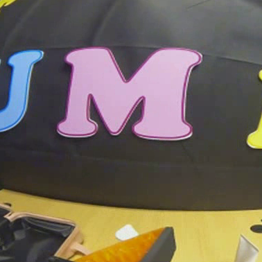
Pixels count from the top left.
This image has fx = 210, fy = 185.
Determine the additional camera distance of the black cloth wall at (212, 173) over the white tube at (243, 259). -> 304 mm
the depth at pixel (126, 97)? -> 549 mm
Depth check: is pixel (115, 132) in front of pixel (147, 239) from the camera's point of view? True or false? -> False
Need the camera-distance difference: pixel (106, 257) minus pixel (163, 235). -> -26 mm
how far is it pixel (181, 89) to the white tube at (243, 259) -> 456 mm
